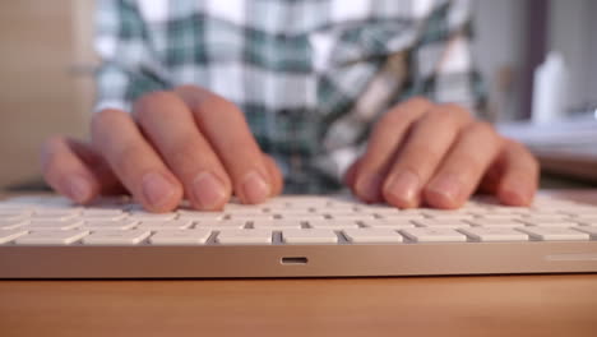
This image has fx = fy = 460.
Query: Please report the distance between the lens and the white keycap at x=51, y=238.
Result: about 11.7cm
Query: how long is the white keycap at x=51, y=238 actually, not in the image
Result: about 1.9cm
